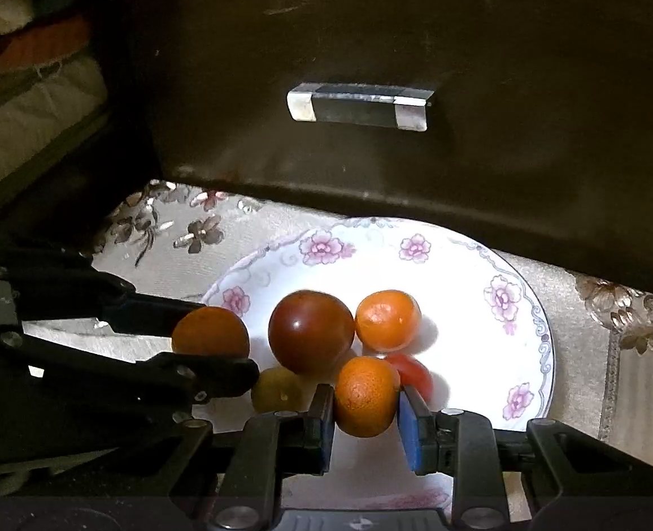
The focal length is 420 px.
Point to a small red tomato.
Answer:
[410, 371]

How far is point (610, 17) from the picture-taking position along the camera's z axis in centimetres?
14.0

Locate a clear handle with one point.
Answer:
(358, 103)

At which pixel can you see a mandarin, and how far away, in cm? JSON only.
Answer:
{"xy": [388, 320], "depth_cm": 19.4}

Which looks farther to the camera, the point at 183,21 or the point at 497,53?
the point at 183,21

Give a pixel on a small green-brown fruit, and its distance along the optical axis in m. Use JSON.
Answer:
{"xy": [278, 388], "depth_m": 0.180}

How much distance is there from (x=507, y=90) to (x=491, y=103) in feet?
0.04

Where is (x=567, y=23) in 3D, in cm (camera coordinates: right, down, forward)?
(11.4, -12.2, 15.5)

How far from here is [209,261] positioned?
295 millimetres

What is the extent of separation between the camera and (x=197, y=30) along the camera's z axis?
10.23 inches

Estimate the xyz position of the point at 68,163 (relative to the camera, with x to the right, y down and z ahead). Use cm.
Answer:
(-25.5, -10.3, 34.6)

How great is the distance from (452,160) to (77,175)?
34.4 centimetres

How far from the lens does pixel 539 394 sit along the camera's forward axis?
0.15 m

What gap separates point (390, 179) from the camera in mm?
272

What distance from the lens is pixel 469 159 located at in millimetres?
234

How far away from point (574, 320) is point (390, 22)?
196 millimetres

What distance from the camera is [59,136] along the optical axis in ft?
1.08

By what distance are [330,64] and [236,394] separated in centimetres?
19.4

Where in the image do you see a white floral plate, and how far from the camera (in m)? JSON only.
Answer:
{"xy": [480, 348], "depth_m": 0.194}

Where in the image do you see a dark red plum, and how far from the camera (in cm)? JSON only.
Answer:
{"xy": [312, 332], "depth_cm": 18.5}

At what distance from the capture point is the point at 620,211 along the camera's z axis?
0.20 meters

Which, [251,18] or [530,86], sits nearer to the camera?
[530,86]

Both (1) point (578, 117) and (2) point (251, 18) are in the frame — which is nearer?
(1) point (578, 117)
